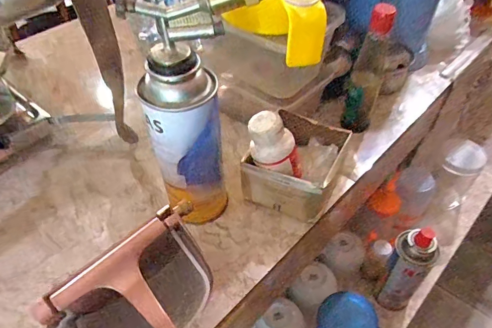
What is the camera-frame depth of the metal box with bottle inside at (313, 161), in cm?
43.5
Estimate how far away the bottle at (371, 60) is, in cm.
47.0
